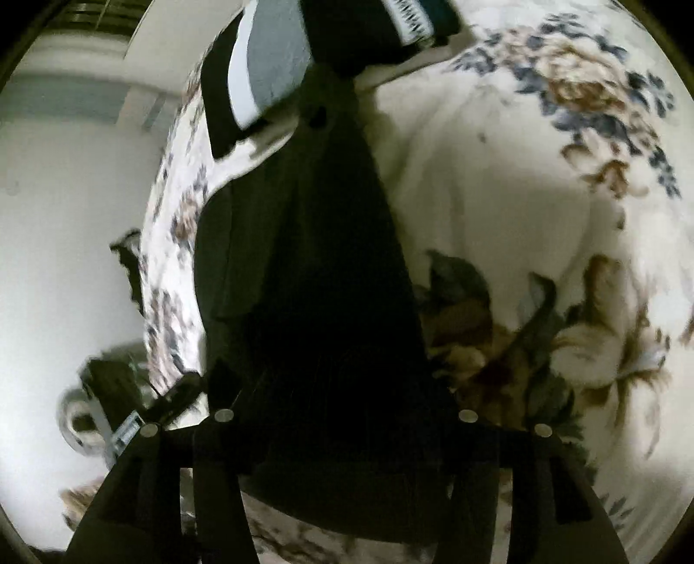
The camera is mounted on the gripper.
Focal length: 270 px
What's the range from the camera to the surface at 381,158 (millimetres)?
142 mm
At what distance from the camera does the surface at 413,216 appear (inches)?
5.2 in
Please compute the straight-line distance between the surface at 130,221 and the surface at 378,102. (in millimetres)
1867 mm
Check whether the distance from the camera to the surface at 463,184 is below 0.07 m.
Nope
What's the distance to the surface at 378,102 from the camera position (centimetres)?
14.0 cm
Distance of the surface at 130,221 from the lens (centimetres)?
126.0 cm
